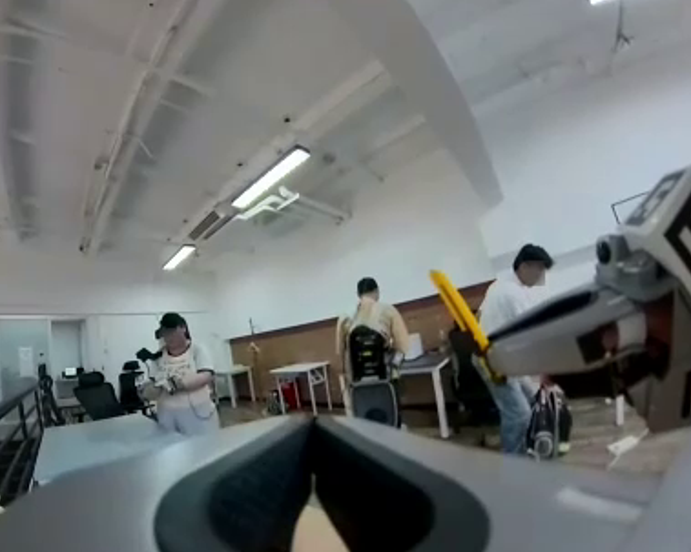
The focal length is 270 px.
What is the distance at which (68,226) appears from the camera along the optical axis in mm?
3166

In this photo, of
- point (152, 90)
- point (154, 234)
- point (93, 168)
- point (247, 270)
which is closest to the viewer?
point (152, 90)

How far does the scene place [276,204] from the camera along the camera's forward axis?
309.2 cm

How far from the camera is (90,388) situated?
197.2cm

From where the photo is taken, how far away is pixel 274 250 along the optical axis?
4.797 meters

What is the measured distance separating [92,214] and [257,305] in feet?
10.607

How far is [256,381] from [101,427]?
12.505 feet

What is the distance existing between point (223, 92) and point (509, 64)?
2.822 metres

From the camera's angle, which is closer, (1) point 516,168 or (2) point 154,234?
(1) point 516,168

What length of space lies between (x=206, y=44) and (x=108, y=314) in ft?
16.416

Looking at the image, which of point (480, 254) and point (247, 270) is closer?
point (480, 254)

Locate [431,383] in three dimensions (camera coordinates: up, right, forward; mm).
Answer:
(-1313, 1074, 3244)

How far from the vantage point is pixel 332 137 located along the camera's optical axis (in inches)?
113.89

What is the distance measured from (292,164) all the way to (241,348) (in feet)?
13.648

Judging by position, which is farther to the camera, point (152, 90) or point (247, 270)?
point (247, 270)

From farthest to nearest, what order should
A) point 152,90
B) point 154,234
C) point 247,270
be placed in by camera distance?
1. point 247,270
2. point 154,234
3. point 152,90

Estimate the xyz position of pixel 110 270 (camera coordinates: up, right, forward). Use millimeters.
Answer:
(128, -4586, 4255)

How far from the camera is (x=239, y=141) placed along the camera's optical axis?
2803mm

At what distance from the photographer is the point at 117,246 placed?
4253 mm

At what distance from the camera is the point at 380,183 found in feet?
12.170

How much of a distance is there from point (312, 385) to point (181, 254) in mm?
3023

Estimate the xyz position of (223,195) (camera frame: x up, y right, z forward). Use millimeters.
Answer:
(1130, -1668, 3488)

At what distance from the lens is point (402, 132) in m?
2.968
